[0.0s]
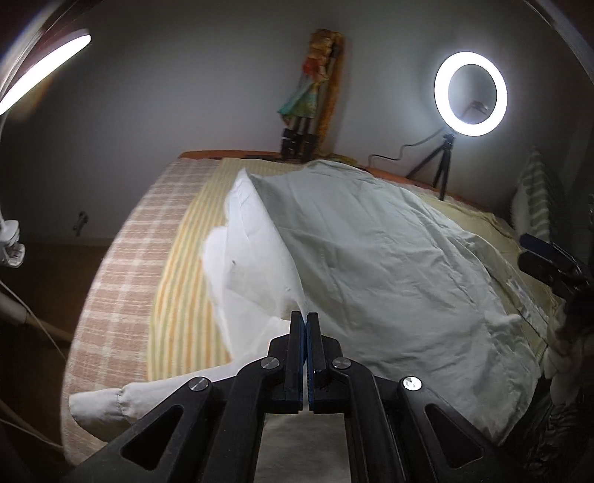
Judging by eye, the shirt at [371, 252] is 11.6 in from the camera.
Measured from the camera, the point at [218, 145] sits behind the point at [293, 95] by 4.6 in.
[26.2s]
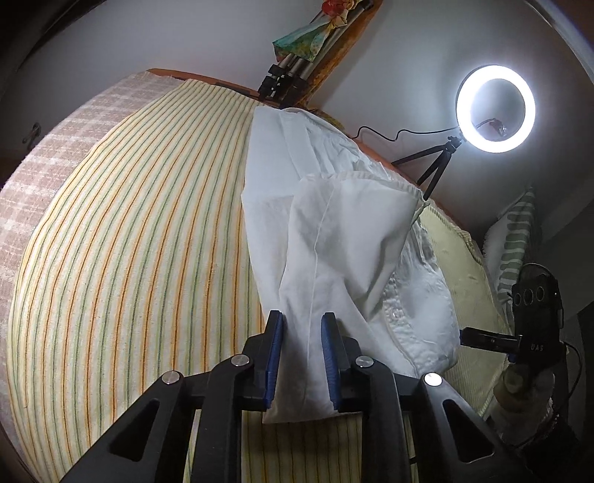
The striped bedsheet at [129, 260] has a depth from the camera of 4.8 in.
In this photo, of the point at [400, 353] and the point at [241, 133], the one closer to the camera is the point at [400, 353].
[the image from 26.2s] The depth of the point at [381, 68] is 13.0 in.
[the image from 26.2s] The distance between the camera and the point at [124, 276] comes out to 4.5 in.
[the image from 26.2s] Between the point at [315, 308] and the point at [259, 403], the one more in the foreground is the point at [259, 403].
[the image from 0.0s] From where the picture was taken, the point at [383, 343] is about 7.9 in away.
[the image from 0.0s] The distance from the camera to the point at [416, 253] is 12.6 in.
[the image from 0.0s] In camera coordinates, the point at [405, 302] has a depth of 9.7 in.
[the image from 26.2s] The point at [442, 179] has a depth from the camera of 23.8 in.
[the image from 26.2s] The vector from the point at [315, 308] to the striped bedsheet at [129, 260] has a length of 4.9 in.
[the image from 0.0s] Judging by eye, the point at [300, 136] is 18.5 in from the camera.
